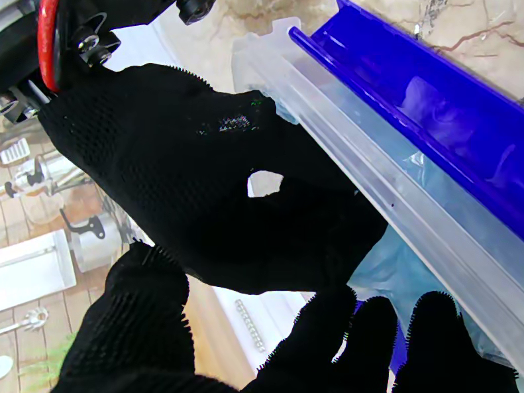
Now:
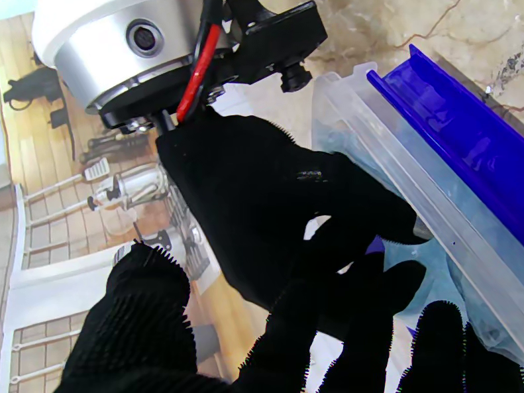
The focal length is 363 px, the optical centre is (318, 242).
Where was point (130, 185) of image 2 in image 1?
[54, 167]
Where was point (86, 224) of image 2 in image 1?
[4, 214]
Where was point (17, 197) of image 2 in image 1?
out of view
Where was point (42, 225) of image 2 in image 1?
out of view
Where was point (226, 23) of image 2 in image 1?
out of view
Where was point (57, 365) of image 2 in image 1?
out of view
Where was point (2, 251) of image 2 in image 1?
out of view
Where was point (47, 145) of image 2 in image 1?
out of view
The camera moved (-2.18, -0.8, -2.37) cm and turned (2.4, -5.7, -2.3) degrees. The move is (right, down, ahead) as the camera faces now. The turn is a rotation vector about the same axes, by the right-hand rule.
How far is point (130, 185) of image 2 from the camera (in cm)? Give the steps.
Same point in image 1: (54, 167)
Lens distortion: small
With the camera's turn undone = (54, 167) rotated by (-2.4, 5.7, 2.3) degrees = (110, 178)
Shift in x = 110 - 130 = -20 px
Pixels from centre = 110 - 318 = -208 px
Depth = (focal length · move right - pixels from centre · move ahead) / shift = (363 · (-2.18) - (-208) · (-2.37)) / (-20) = (-791.34 - 492.96) / (-20) = -1284.3 / (-20) = 64.2 cm
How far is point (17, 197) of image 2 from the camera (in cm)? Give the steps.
Same point in image 1: out of view, so can't triangulate
Depth by eye ≈ 63.3 cm
